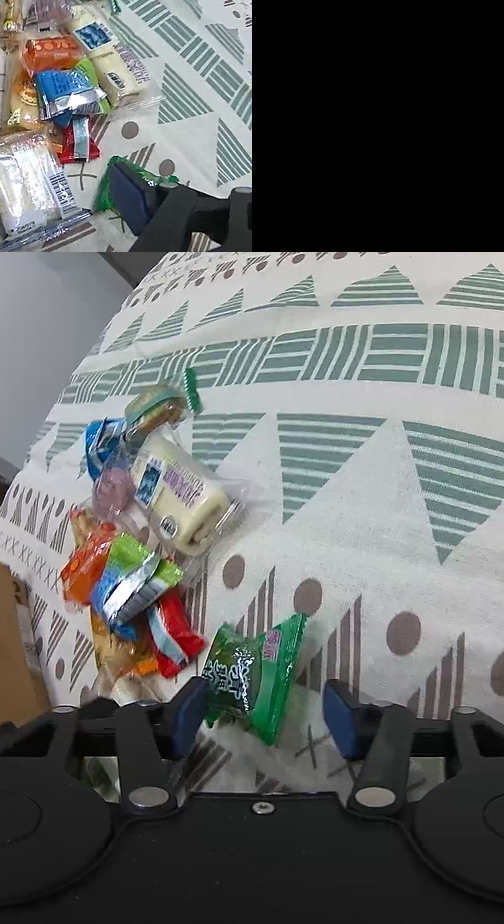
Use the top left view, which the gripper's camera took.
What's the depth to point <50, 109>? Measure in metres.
Approximately 0.244 m.
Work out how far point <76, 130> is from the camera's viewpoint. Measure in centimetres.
Around 26.3 cm.
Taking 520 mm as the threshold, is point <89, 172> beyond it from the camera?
Nope
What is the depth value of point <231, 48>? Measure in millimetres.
Depth: 443 mm.
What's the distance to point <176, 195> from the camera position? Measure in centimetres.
10.1 cm.
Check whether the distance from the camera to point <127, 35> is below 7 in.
Nope
